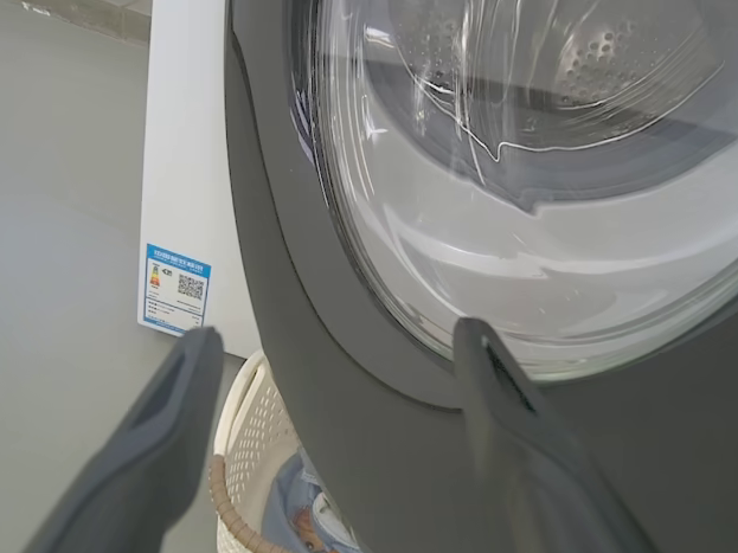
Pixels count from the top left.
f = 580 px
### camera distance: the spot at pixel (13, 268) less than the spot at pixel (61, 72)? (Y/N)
Y

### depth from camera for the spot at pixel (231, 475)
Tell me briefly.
About 17.5 in from the camera.

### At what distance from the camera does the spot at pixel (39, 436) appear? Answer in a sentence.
It's 20.3 in away.

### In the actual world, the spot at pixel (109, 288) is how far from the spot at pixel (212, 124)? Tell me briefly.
Around 11.7 in.

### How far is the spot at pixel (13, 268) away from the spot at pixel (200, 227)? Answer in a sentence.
It's about 11.1 in.

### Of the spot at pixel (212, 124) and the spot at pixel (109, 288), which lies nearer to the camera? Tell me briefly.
Closer: the spot at pixel (212, 124)

